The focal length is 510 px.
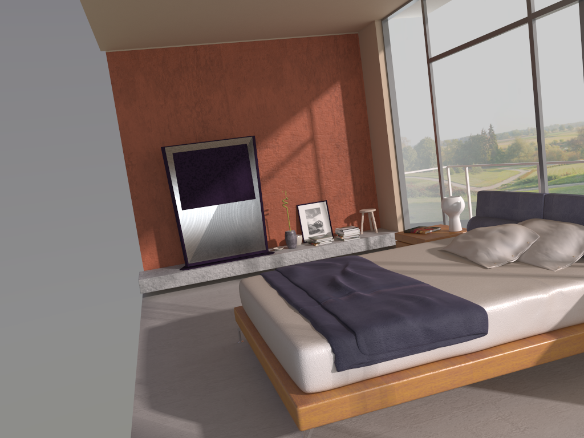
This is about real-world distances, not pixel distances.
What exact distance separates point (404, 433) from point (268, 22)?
5.06 meters

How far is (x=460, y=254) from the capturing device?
12.6 feet

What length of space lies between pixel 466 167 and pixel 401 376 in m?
4.80

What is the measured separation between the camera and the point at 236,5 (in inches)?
211

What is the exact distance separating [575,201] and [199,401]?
2.97m

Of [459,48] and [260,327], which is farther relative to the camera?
[459,48]

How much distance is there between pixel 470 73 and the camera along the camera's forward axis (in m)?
21.9

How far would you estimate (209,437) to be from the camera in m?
2.87

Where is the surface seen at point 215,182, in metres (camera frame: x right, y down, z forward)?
(-0.98, -0.47, 6.53)

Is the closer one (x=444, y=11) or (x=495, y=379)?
(x=495, y=379)

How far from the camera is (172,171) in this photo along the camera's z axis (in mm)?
6387

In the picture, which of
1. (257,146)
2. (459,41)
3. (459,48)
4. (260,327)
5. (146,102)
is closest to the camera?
(260,327)

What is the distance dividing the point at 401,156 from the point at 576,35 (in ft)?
57.9

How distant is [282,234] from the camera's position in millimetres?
7261

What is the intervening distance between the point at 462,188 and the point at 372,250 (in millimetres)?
16863

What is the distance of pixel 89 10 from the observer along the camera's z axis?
488 cm

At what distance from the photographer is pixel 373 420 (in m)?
2.81

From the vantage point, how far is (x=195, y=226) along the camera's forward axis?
647cm

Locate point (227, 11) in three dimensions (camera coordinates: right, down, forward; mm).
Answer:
(-697, -2258, 5493)

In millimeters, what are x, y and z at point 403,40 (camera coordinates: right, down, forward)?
(5035, -8048, 22840)

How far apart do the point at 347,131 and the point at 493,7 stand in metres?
17.5

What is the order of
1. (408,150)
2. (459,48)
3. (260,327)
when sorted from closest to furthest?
(260,327), (459,48), (408,150)

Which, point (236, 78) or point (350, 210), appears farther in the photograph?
point (350, 210)
